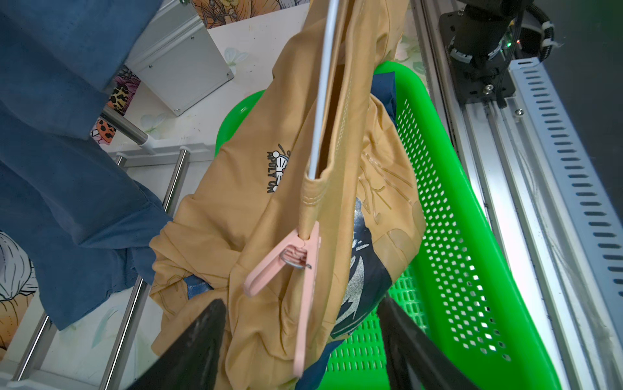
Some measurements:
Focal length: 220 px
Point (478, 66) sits 0.34 m from the camera.
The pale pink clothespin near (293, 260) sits 0.13 m from the camera.
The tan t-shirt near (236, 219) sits 0.22 m from the camera.
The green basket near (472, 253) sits 0.18 m from the camera.
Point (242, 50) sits 0.55 m from the camera.
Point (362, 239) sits 0.22 m from the camera.
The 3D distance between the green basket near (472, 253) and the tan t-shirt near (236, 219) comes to 0.22 m.
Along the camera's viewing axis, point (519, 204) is 0.27 m out.
